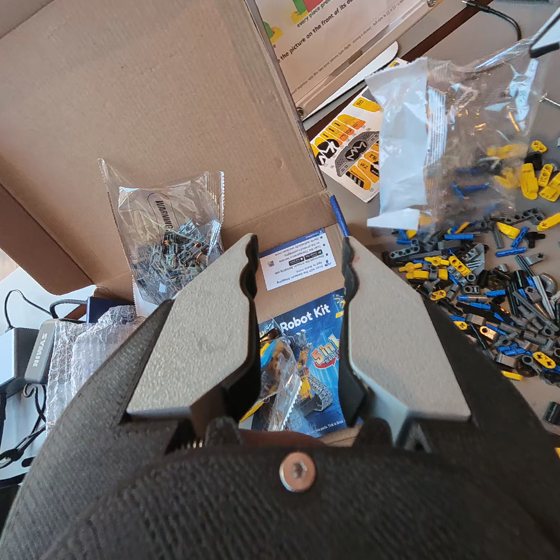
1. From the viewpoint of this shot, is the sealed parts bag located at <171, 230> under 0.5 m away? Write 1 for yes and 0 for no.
1
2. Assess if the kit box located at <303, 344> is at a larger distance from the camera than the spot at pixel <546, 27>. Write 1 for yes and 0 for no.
1
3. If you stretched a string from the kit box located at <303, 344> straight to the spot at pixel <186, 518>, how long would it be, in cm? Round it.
about 27 cm
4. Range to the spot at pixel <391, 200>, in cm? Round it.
about 26 cm
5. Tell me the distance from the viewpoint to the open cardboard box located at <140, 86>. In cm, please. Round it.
about 26 cm
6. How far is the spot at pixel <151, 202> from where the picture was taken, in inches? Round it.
about 11 in
